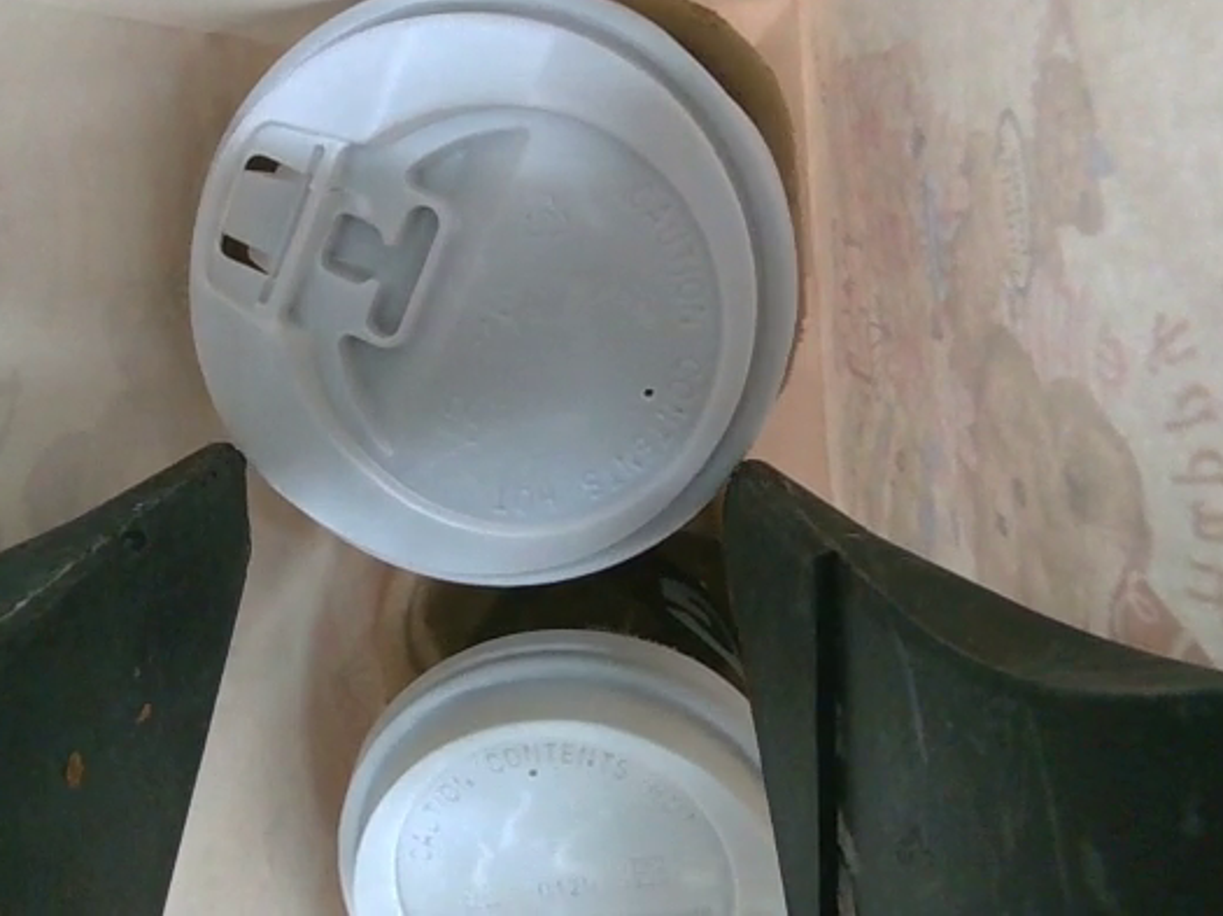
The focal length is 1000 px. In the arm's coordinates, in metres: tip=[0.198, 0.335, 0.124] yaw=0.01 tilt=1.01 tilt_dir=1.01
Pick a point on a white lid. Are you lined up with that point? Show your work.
White lid: pixel (495, 297)
Where the gripper would land if it went straight down: (483, 471)
Offset right in the picture ≈ -0.005 m
Offset up in the picture ≈ 0.026 m
Picture right, in the arm's axes = (cos(yaw), sin(yaw)) = (cos(0.01), sin(0.01)) = (1.000, 0.010)
Picture up, in the arm's axes = (-sin(yaw), cos(yaw)) = (-0.010, 1.000)
Move = offset right · picture right + offset up · picture up = -0.005 · (1.000, 0.010) + 0.026 · (-0.010, 1.000) = (-0.005, 0.026) m
Target = tip + move = (0.198, 0.335) + (-0.005, 0.026) = (0.193, 0.361) m
Distance to move = √((-0.005)² + 0.026²) = 0.026 m
Lined up (within 0.02 m)? 0.026 ≥ 0.02, so no
